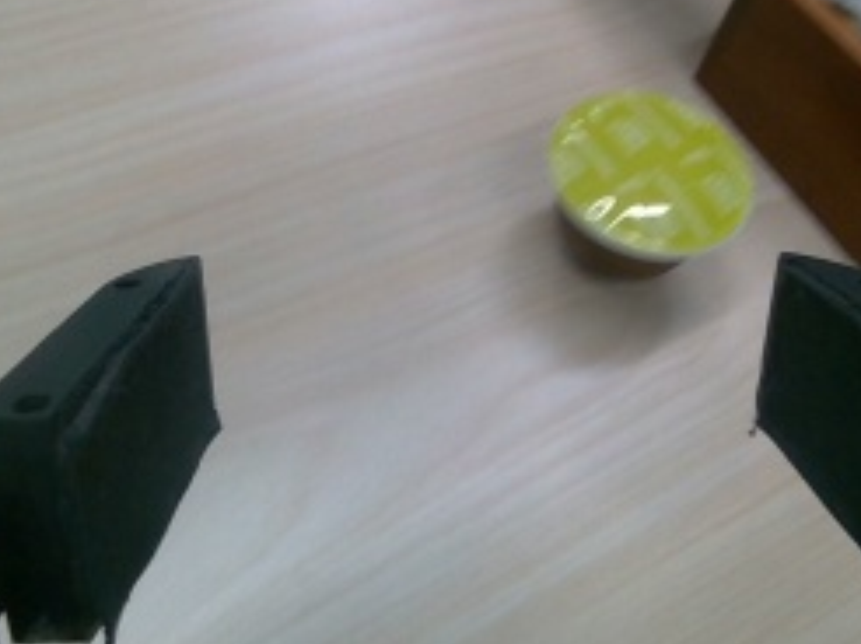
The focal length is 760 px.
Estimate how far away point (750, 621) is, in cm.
17.4
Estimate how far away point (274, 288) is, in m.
0.210
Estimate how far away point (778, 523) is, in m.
0.186
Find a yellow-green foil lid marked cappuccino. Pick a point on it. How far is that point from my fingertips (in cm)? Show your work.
Where the fingertips would meet: pixel (478, 302), depth ≈ 11.4 cm
Yellow-green foil lid marked cappuccino: pixel (645, 162), depth ≈ 19.6 cm
Forward = object depth − fingertip depth = 19.6 − 11.4 = 8.2 cm
Right of the fingertips ≈ 5.0 cm
Down from the fingertips ≈ -3.1 cm
Distance = √(forward² + right² + down²) = √(8.2² + 5.0² + (-3.1)²) = 10.1 cm
